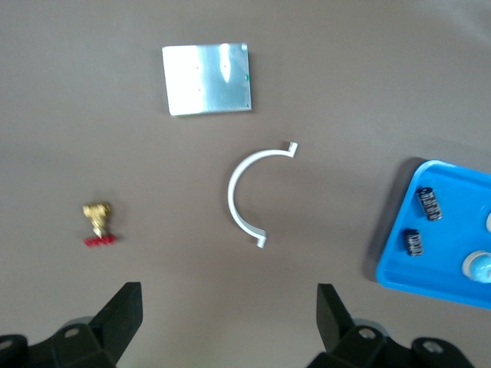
[request] The silver plate at pixel (207, 76), left or right of the fingertips, and how much? I need it in inches.
[reply] 2.1in to the left, more or less.
[request] How far does the hand need to go straight ahead to be even with the silver plate at pixel (207, 76)? I need it in inches.
[reply] 12.5in from the fingertips.
[request] By how much should the gripper move forward to bring its tips level with the white curved bracket at pixel (258, 233)? I need it in inches.
[reply] Estimated 15.0in.
[request] Could you work out how far sideways the hand needs to shift to line up with the white curved bracket at pixel (258, 233)? I need it in inches.
[reply] My estimate is 1.1in to the right.
